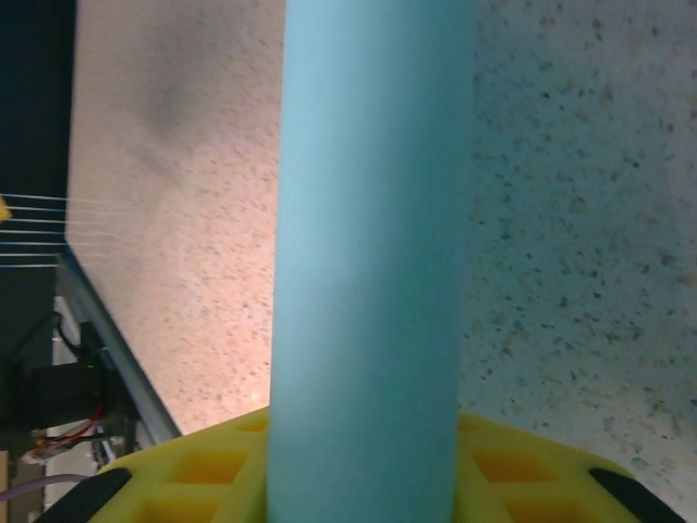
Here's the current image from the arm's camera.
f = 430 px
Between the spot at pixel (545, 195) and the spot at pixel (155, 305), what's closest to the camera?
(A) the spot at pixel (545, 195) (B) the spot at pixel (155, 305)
A

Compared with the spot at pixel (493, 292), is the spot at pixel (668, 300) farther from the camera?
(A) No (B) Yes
A

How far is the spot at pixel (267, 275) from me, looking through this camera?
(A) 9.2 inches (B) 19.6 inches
A

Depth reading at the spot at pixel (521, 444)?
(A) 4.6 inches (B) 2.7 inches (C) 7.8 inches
B

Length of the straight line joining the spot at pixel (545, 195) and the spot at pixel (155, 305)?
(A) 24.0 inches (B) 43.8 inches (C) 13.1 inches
C

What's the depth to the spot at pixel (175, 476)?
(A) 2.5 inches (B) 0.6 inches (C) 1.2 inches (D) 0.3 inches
A

